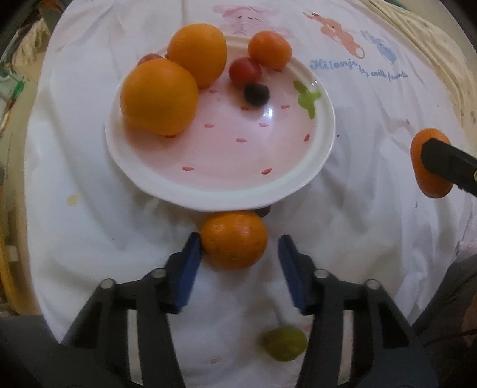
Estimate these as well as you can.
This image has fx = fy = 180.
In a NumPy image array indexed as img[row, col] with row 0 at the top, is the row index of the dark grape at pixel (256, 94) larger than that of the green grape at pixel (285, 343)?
no
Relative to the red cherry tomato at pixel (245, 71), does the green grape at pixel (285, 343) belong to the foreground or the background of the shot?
the foreground
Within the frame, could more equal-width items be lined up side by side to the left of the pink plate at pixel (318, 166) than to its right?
yes
